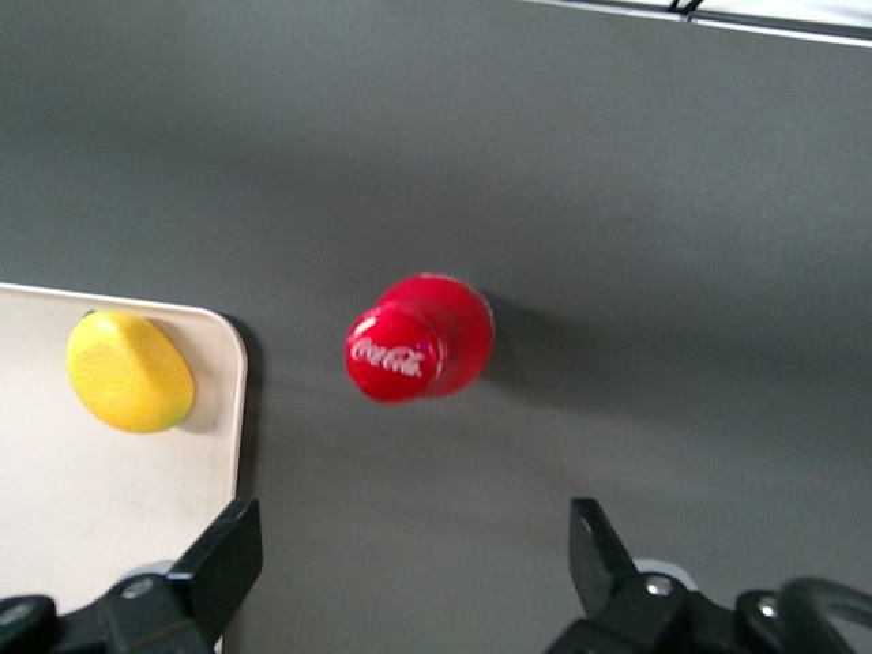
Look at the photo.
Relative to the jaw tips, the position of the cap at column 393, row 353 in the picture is higher.
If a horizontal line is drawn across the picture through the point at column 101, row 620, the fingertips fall above it.
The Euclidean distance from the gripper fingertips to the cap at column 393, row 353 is 1.9 in.
